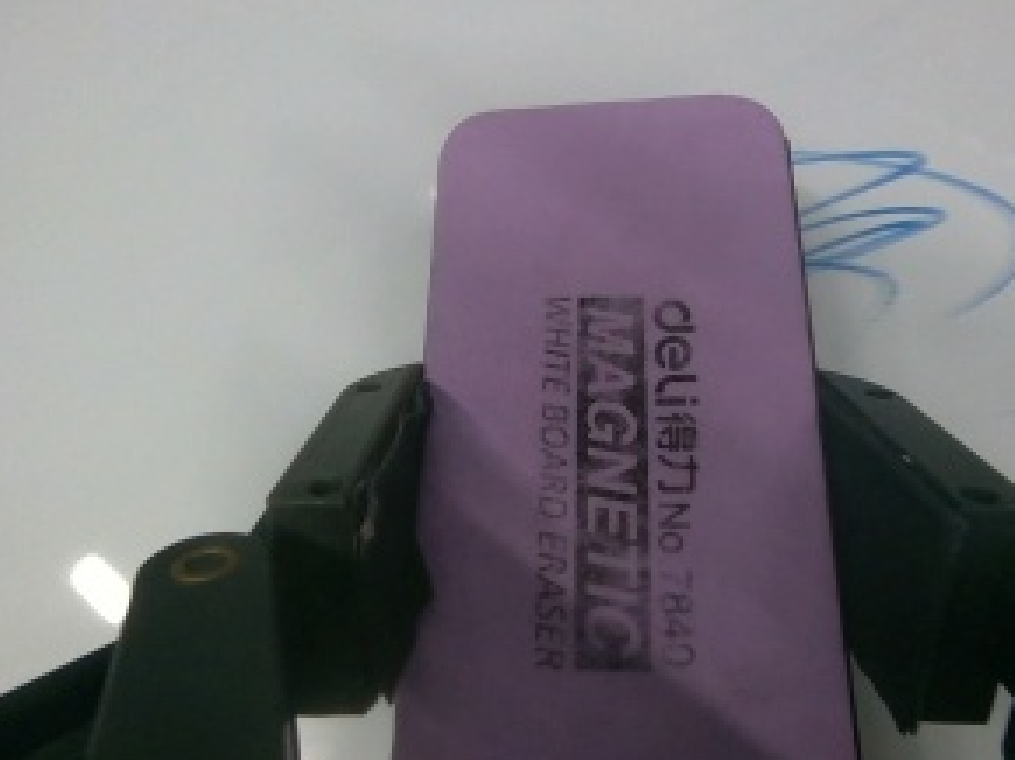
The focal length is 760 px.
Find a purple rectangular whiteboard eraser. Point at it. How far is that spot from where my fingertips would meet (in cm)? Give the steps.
Where the fingertips would meet: pixel (597, 446), depth ≈ 11.2 cm
Purple rectangular whiteboard eraser: pixel (624, 677), depth ≈ 7.7 cm
Ahead = object depth − fingertip depth = 7.7 − 11.2 = -3.5 cm
Right of the fingertips ≈ 0.0 cm
Down from the fingertips ≈ 2.1 cm
Straight-line distance = √(ahead² + right² + down²) = √((-3.5)² + 0.0² + 2.1²) = 4.1 cm
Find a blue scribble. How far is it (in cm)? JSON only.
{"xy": [887, 225], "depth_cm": 13.0}
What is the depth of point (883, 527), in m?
0.08
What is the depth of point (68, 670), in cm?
6.3
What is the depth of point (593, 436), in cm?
8.4
